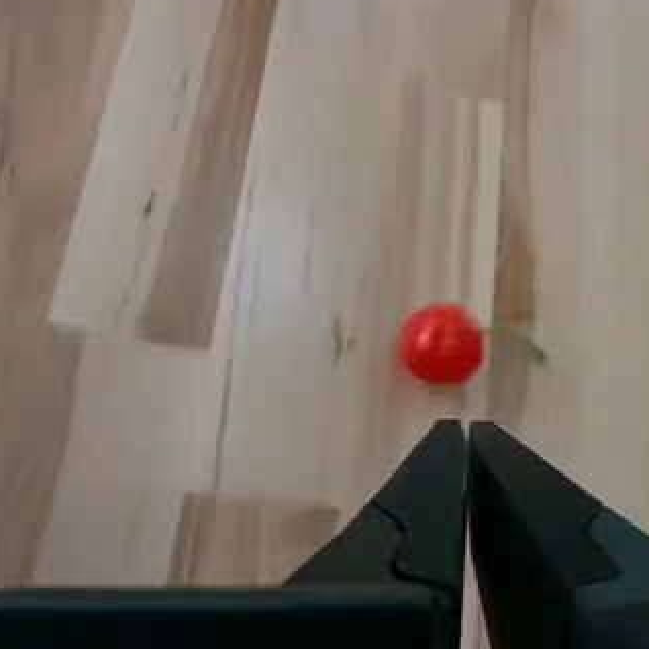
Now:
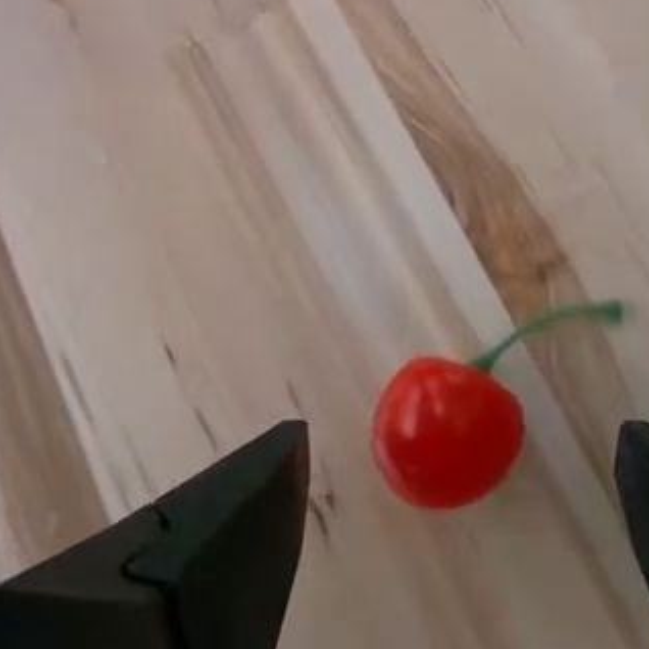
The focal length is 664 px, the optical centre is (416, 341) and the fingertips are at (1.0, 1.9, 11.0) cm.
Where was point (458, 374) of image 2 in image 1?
[463, 327]
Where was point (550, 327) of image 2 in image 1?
[506, 344]
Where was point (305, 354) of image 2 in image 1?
[380, 271]
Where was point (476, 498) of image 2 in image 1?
[441, 382]
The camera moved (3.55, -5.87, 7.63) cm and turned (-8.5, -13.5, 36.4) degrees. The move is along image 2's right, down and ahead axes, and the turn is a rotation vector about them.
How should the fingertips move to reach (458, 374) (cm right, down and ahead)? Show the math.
In image 1: (463, 327)
Lens distortion: small
Corrected for the turn = (463, 327) rotated by (8.5, 13.5, -36.4) degrees = (567, 154)
Shift in y = 154 - 374 = -220 px
Pixels from centre = 154 - 341 = -187 px
Depth = (focal length * move down - pixels from centre * move ahead) / shift = (664 * (-5.87) - (-187) * 7.63) / (-220) = (-3897.68 - (-1426.81)) / (-220) = -2470.87 / (-220) = 11.2 cm
Right of the camera = (x - centre x) * depth / focal length = (458 - 416) * 11.2 / 664 = 0.7 cm
Down from the camera = (y - centre y) * depth / focal length = (374 - 341) * 11.2 / 664 = 0.6 cm
From the fingertips = (right, down, depth) - fingertips = (0.7, 0.6, 11.2) - (1.0, 1.9, 11.0) = (-0.3, -1.3, 0.2) cm
Is that point where the fingertips would close? maybe
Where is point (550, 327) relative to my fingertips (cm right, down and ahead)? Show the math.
In image 1: (506, 344)
Lens distortion: small
Corrected for the turn = (506, 344) rotated by (8.5, 13.5, -36.4) degrees = (617, 139)
Shift in y = 139 - 327 = -188 px
Pixels from centre = 139 - 341 = -202 px
Depth = (focal length * move down - pixels from centre * move ahead) / shift = (664 * (-5.87) - (-202) * 7.63) / (-188) = (-3897.68 - (-1541.26)) / (-188) = -2356.42 / (-188) = 12.5 cm
Right of the camera = (x - centre x) * depth / focal length = (550 - 416) * 12.5 / 664 = 2.5 cm
Down from the camera = (y - centre y) * depth / focal length = (327 - 341) * 12.5 / 664 = -0.3 cm
From the fingertips = (right, down, depth) - fingertips = (2.5, -0.3, 12.5) - (1.0, 1.9, 11.0) = (1.5, -2.2, 1.5) cm
Is that point where the fingertips would close? no
